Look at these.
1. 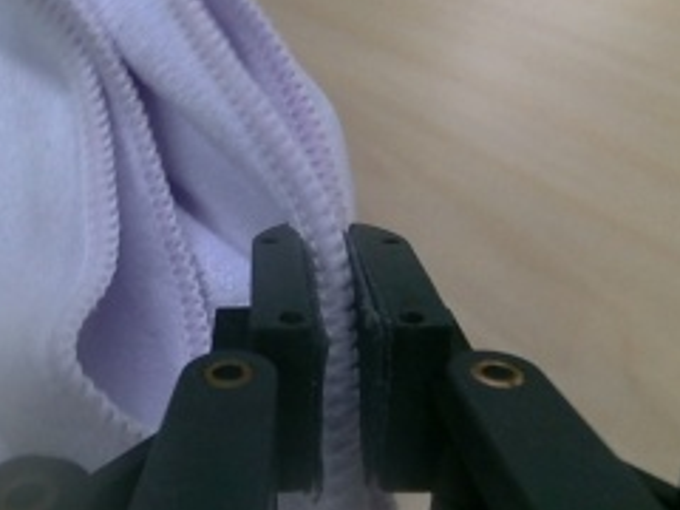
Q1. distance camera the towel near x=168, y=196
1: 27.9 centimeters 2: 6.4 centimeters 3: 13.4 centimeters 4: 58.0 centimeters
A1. 3

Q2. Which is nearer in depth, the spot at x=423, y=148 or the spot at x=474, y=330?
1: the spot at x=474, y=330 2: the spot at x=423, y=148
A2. 1

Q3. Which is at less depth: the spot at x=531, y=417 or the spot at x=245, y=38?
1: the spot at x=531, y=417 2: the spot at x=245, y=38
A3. 1

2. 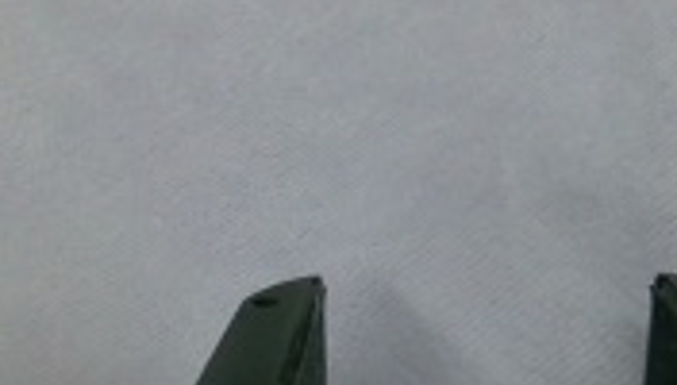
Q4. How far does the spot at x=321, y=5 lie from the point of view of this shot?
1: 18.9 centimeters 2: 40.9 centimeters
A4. 1

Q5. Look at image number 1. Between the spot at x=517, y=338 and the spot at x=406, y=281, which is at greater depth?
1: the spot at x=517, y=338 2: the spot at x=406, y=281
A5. 1

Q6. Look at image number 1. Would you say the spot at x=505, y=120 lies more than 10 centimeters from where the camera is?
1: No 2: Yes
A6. 2

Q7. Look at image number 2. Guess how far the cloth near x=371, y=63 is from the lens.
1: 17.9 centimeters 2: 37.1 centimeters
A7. 1

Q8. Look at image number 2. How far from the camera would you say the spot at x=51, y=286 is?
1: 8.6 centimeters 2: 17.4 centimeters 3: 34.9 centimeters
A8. 2

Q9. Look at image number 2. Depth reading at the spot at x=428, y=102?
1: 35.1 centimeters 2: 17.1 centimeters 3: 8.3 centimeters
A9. 2

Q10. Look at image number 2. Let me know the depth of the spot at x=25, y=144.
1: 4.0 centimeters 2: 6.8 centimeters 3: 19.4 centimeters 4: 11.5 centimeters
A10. 3

